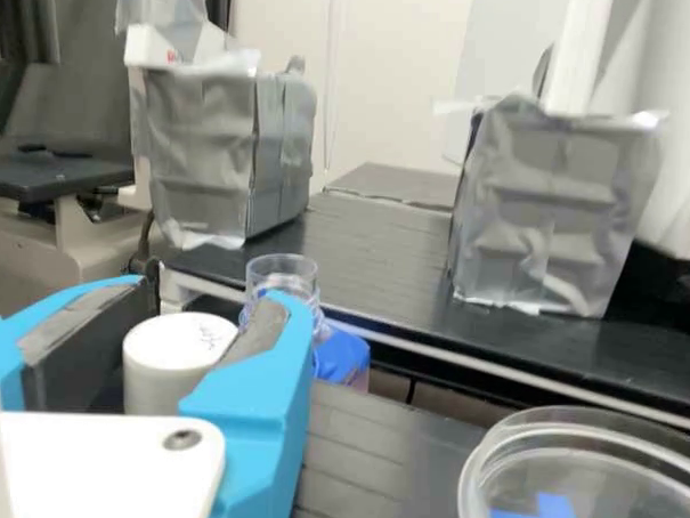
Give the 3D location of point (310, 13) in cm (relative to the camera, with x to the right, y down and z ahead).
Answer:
(-8.0, -57.5, 116.9)

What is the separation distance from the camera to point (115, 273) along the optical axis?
43.1 cm

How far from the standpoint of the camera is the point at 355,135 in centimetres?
122.2

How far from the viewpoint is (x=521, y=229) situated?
285 mm

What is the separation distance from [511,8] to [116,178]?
14.33 inches

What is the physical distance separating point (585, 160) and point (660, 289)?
0.410 feet

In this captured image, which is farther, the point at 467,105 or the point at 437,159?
the point at 437,159

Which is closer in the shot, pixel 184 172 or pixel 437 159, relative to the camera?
pixel 184 172

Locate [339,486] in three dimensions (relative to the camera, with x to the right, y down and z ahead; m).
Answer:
(-0.002, 0.067, 0.147)

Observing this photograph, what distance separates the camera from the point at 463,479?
0.474 ft

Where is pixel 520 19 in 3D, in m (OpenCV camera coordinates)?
(0.140, -0.191, 0.401)

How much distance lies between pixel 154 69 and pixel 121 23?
33 mm

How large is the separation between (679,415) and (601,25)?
0.19 m

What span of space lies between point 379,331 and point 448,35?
1.00m

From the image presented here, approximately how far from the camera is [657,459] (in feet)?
0.53

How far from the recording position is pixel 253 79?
1.054ft

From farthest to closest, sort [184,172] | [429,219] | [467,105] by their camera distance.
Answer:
[429,219] > [184,172] > [467,105]

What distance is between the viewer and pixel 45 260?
41.7 centimetres

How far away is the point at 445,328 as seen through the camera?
0.867 feet

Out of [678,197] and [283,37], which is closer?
[678,197]

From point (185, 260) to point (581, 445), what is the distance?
240mm

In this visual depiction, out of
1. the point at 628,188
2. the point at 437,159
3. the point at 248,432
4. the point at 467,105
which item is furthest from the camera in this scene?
the point at 437,159

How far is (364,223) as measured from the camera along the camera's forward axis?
443 mm
